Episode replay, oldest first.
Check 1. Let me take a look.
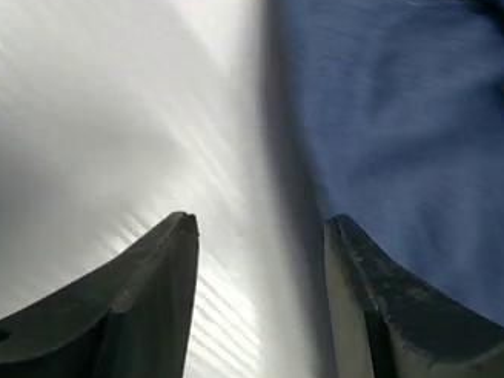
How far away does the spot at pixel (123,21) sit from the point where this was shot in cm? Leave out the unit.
16.2
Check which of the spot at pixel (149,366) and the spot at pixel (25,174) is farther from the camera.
spot at pixel (25,174)
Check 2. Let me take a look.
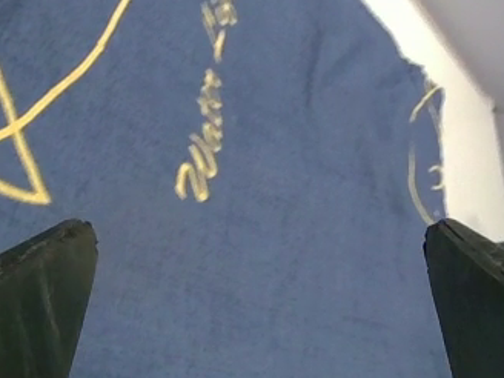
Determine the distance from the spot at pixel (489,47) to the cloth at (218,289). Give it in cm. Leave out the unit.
70.7
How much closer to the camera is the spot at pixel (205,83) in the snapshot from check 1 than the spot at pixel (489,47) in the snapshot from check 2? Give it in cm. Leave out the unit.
68.3
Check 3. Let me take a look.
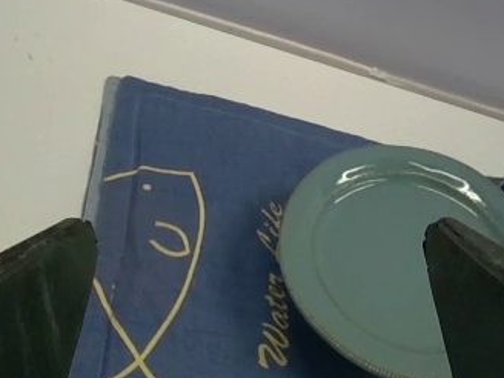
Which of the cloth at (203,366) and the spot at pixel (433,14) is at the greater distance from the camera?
spot at pixel (433,14)
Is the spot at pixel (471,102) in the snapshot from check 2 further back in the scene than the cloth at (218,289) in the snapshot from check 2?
Yep
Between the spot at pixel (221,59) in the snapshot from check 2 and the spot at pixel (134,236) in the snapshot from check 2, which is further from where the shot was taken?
spot at pixel (221,59) in the snapshot from check 2
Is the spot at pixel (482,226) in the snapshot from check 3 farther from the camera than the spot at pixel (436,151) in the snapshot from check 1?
Yep
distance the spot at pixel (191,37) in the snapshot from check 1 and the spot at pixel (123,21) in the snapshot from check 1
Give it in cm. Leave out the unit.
2.1
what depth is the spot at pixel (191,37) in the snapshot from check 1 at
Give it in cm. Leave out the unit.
17.4
